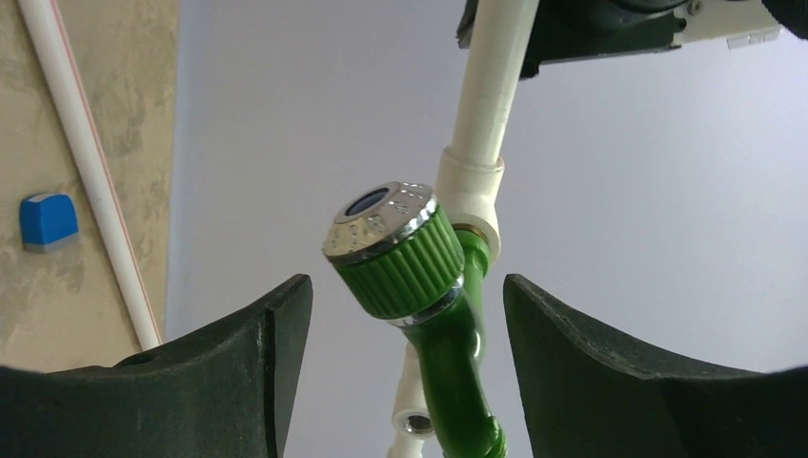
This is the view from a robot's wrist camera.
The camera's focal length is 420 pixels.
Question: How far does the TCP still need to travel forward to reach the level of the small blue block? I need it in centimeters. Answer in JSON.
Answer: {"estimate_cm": 16.7}

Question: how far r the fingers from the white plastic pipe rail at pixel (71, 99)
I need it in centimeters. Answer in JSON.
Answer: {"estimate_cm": 42.3}

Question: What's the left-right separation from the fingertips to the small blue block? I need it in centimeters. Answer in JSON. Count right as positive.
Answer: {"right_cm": -33.7}

